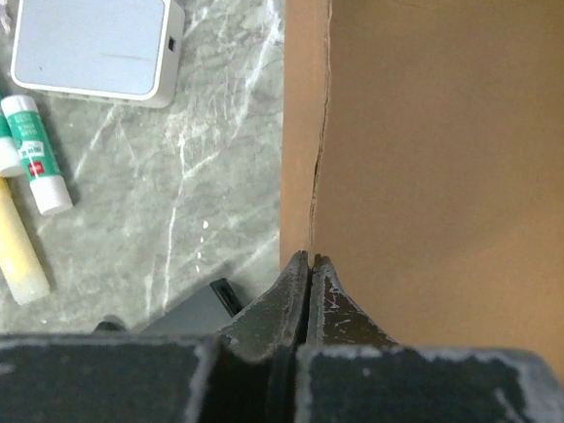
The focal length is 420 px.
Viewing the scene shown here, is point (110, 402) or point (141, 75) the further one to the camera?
point (141, 75)

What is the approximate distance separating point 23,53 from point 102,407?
12.84 inches

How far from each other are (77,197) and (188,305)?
11.8 cm

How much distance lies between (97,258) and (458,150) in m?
0.247

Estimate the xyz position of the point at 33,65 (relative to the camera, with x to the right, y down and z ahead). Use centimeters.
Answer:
(-16.1, -9.5, 29.3)

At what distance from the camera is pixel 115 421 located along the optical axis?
3.2 cm

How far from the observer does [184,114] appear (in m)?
0.294

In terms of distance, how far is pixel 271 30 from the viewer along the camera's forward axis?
0.281 metres

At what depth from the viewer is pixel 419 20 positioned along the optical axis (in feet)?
0.665

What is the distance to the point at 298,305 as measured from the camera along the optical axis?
96 mm

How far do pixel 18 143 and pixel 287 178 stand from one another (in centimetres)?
21.8

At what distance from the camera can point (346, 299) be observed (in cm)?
9.9

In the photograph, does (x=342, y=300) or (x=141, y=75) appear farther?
(x=141, y=75)

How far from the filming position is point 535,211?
0.220 metres

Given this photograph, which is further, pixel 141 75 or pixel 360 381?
pixel 141 75

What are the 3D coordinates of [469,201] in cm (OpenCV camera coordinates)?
(10.0, -0.5, 21.4)

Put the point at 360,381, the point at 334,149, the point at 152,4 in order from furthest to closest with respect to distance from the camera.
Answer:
the point at 152,4 > the point at 334,149 > the point at 360,381

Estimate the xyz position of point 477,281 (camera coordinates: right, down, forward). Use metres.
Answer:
(0.107, 0.038, 0.219)

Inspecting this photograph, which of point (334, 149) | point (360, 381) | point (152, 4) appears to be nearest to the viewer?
point (360, 381)

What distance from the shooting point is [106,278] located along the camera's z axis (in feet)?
1.002

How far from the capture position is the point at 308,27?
175mm

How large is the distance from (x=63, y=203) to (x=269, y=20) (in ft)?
0.600

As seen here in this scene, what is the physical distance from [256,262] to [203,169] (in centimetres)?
7.2
